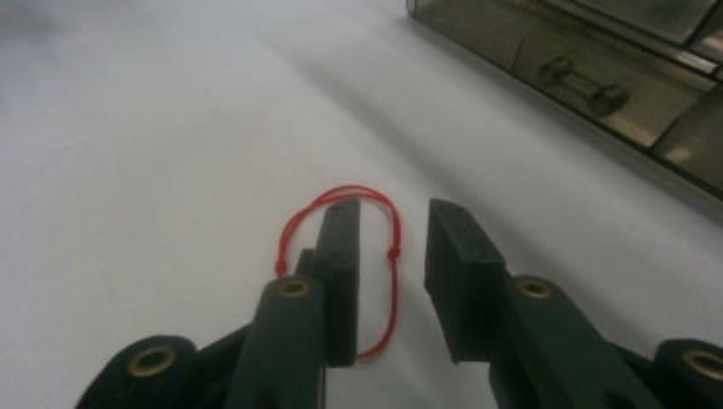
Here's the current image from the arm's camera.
From the lens, the closed box at [597, 58] is about 0.149 m away.
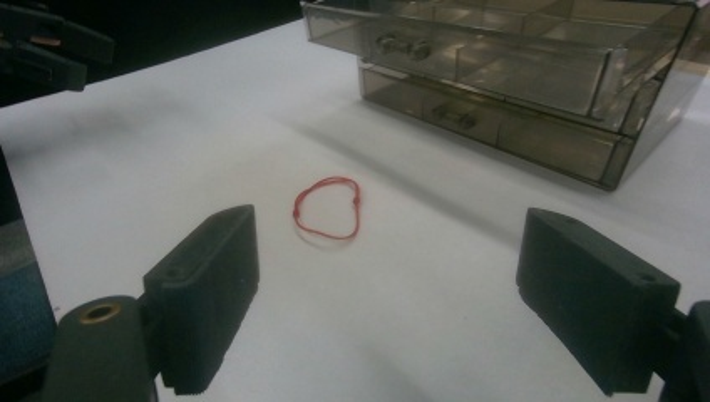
From the lens, the drawer box at [509, 79] is about 0.180 m away.
